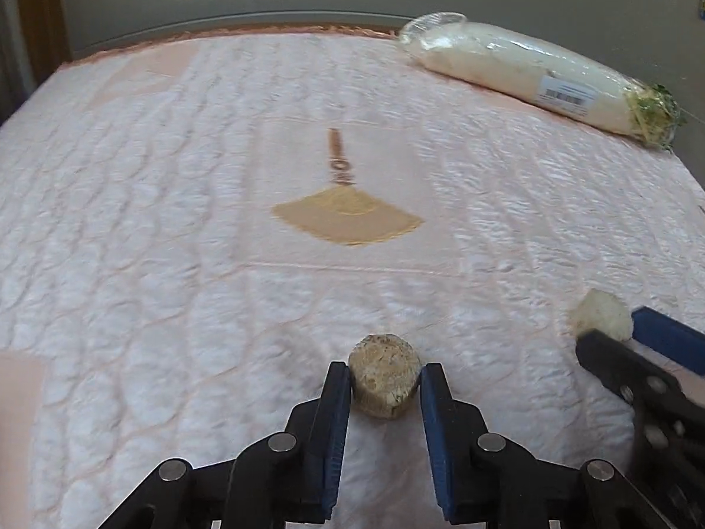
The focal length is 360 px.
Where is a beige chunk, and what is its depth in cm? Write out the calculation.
Pixel: (382, 362)
Edge pixels: (374, 416), (389, 334)
Span in the image = sqrt((389 - 374)**2 + (416 - 334)**2) = 83 px
Real span ~ 2.9 cm
Depth = focal length * real span / span in the image = 360 * 2.9 / 83 = 12.6 cm
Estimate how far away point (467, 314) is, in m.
0.158
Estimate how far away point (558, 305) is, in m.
0.169
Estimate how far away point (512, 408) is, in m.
0.135
